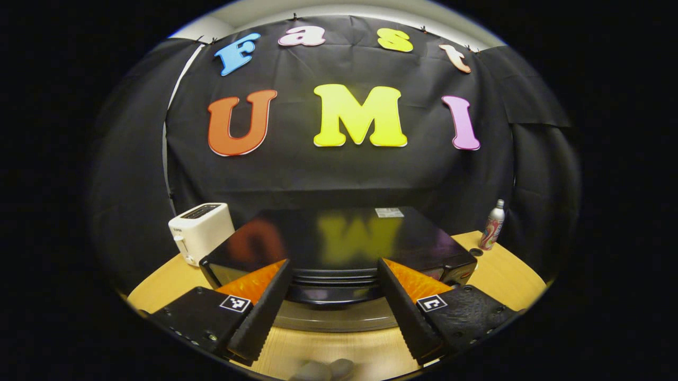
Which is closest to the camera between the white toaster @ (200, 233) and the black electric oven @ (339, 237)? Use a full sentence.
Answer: Comparing the white toaster @ (200, 233) and the black electric oven @ (339, 237), the smaller distance from the camera belongs to the black electric oven.
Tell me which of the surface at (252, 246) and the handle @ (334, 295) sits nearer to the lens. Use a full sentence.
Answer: Between the surface at (252, 246) and the handle @ (334, 295), the one that comes first in depth is the handle @ (334, 295).
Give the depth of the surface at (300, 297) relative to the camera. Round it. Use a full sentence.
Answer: Looking through the camera, the surface at (300, 297) is about 12 cm away.
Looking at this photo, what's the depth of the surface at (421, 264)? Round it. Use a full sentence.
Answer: In this image, the depth of the surface at (421, 264) is roughly 14 cm.
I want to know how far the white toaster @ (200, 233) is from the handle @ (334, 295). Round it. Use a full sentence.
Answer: The white toaster @ (200, 233) and the handle @ (334, 295) sit about 39 cm from each other.
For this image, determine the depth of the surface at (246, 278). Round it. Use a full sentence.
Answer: The surface at (246, 278) appears at a camera distance of 10 cm.
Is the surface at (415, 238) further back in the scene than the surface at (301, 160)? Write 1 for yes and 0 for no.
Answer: 0
